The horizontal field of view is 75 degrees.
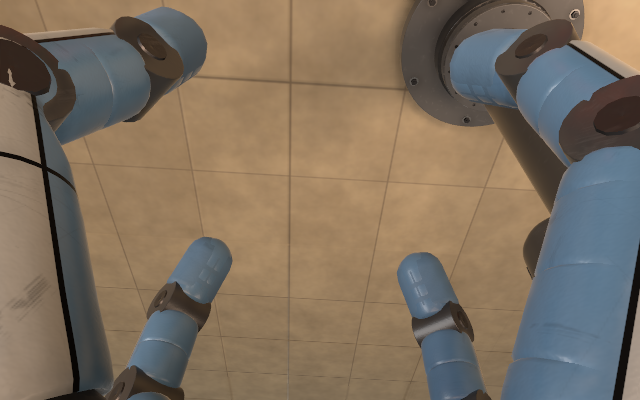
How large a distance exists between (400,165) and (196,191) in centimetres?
75.2

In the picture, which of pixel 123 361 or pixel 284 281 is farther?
pixel 123 361

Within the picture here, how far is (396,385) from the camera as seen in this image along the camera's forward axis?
2411 mm

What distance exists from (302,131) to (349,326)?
111.2 centimetres

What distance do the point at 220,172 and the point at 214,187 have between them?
76 millimetres

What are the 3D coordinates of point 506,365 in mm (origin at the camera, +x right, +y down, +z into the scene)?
(1005, 892, 2240)

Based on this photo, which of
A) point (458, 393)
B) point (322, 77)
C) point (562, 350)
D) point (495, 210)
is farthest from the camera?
point (495, 210)

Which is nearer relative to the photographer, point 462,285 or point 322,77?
point 322,77

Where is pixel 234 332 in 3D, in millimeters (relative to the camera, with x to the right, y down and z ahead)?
(-436, 676, 2120)

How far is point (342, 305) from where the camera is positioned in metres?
1.95

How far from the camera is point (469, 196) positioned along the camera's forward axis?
4.997 ft

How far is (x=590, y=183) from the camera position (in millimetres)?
57

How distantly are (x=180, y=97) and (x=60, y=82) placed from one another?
4.407 feet

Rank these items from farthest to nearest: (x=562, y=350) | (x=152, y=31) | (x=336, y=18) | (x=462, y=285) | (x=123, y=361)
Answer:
1. (x=123, y=361)
2. (x=462, y=285)
3. (x=336, y=18)
4. (x=152, y=31)
5. (x=562, y=350)

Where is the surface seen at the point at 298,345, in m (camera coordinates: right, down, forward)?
(-0.113, 0.762, 2.178)

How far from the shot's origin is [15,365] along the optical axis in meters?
0.04

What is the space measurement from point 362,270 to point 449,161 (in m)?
0.63

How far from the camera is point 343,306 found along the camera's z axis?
77.07 inches

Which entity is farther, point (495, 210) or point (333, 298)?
point (333, 298)

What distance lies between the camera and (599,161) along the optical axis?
57 millimetres

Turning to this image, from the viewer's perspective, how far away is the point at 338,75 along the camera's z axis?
124.9 centimetres

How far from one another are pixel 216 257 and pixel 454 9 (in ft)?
3.70

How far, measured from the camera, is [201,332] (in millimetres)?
2129
